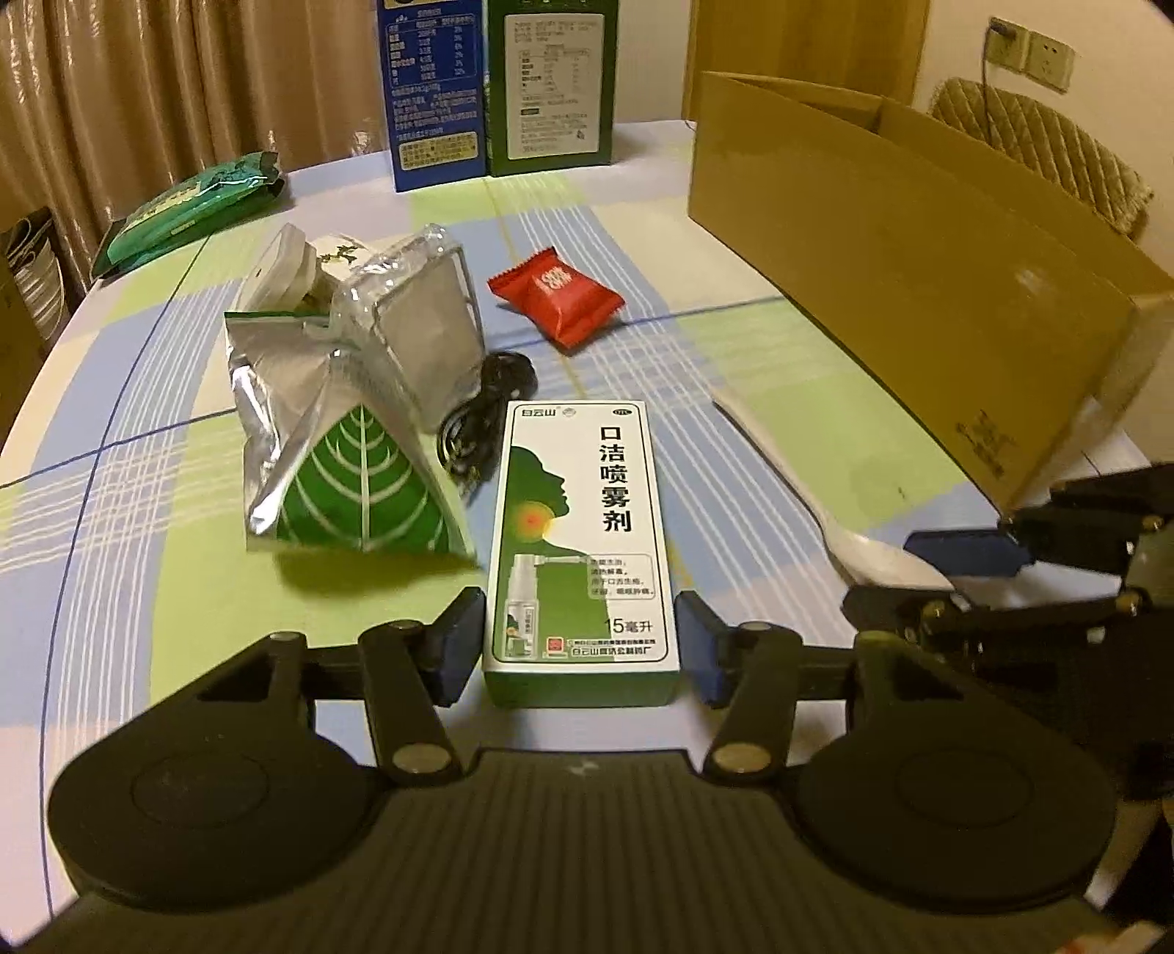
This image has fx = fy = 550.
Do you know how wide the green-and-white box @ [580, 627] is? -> 5.1cm.
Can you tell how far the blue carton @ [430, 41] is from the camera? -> 34.2cm.
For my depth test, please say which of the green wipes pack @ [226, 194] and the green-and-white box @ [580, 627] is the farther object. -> The green wipes pack.
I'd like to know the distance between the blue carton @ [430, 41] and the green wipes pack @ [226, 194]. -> 23.3cm.
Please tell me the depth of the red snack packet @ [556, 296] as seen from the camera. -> 28.1cm.
